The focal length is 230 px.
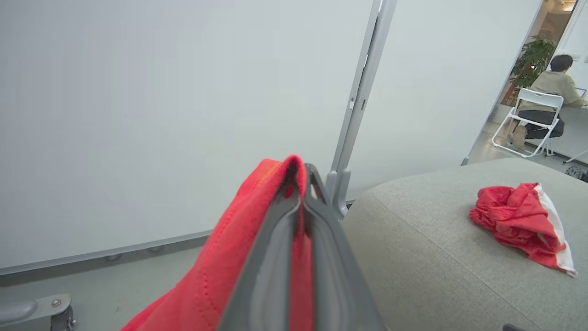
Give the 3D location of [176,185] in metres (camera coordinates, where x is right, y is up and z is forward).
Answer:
(-0.330, -0.029, 0.626)

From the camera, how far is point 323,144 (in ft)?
2.58

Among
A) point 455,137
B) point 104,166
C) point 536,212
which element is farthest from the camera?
point 455,137

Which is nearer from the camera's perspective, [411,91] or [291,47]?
[291,47]

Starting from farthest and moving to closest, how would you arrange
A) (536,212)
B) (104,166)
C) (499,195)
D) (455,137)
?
(455,137)
(104,166)
(499,195)
(536,212)

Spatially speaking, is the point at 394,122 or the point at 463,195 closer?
the point at 463,195

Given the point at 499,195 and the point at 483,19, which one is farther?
the point at 483,19

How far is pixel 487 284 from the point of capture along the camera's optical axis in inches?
14.19

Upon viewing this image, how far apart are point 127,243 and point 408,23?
1.09m

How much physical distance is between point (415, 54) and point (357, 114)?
289 mm

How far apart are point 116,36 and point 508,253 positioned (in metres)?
0.84

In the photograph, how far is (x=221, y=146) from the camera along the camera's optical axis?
0.63 meters

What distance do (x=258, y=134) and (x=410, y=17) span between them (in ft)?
1.96

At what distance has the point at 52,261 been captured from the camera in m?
0.60

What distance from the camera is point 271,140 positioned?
68.9 cm

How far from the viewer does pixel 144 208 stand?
615 millimetres

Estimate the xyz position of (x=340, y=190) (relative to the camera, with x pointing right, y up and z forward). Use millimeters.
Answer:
(190, -61, 930)

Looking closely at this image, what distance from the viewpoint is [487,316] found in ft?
1.12

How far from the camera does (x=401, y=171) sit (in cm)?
107.9

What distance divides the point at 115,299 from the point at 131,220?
8.35 inches

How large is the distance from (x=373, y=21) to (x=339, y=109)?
0.26 meters

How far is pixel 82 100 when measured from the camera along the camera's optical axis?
0.44 metres

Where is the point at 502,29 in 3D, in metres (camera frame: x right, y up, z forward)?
(0.889, 0.626, 0.894)
